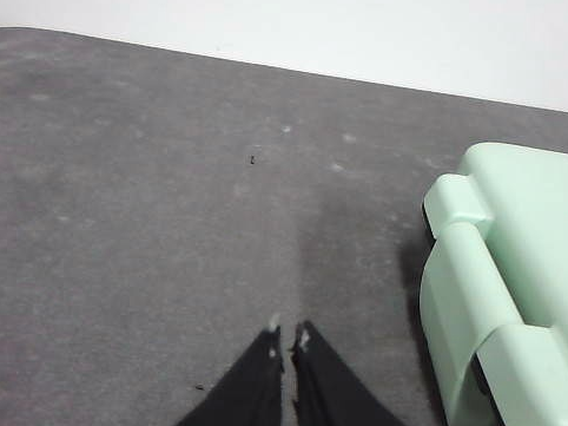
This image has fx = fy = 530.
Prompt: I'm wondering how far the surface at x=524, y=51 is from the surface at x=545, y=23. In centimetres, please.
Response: 3.9 cm

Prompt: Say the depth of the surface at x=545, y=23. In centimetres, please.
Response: 66.7 cm

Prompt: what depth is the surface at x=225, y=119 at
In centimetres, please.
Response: 53.6 cm

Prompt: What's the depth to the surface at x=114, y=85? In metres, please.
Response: 0.565 m

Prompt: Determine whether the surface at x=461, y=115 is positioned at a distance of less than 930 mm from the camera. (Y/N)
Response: Y

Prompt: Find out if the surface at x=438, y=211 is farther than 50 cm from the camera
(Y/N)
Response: N

